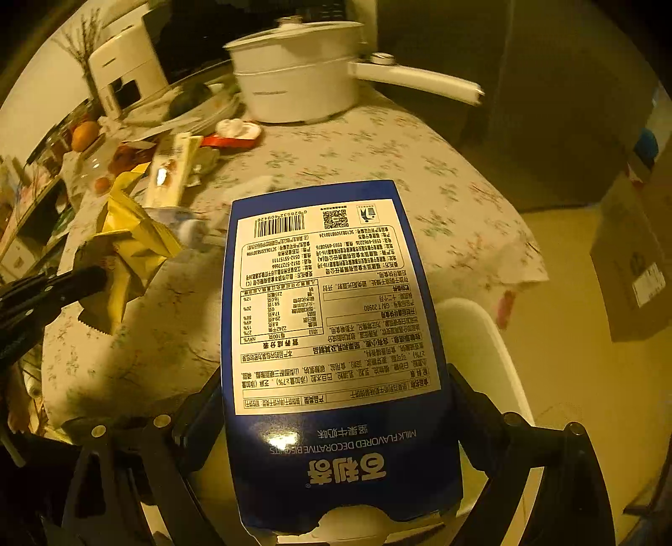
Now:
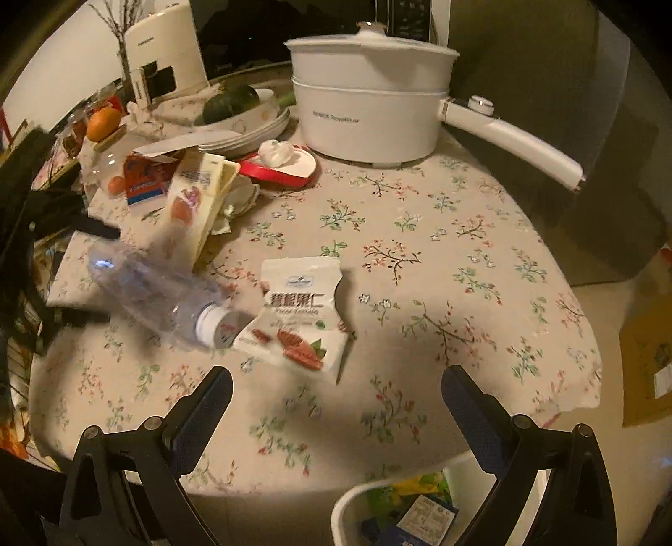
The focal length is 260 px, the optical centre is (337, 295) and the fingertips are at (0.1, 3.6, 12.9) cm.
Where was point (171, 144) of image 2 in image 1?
[150, 132]
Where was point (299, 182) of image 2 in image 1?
[248, 143]
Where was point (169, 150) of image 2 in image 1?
[150, 135]
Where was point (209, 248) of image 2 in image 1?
[186, 199]
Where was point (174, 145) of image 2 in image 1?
[152, 132]
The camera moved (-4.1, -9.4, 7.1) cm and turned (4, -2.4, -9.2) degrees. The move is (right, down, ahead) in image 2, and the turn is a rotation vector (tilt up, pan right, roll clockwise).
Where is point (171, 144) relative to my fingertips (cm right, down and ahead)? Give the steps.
Match in image 1: (150, 132)
Lens distortion: too large to triangulate
Depth by eye ≈ 19.0 cm
Right of the camera ≈ -16.8 cm
Down from the camera ≈ -15.4 cm
Offset = (right, down, depth) - fingertips = (-16.8, -15.4, 19.0) - (0.1, 3.6, 12.9) = (-16.9, -19.0, 6.1) cm
Between the fingers? no
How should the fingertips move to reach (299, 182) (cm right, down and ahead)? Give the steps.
Match in image 1: (248, 143)
Lens distortion: too large to triangulate
Depth by eye ≈ 28.2 cm
Right of the camera ≈ -4.4 cm
Down from the camera ≈ -13.3 cm
Offset = (right, down, depth) - fingertips = (-4.4, -13.3, 28.2) - (0.1, 3.6, 12.9) = (-4.5, -16.9, 15.3) cm
Between the fingers? no
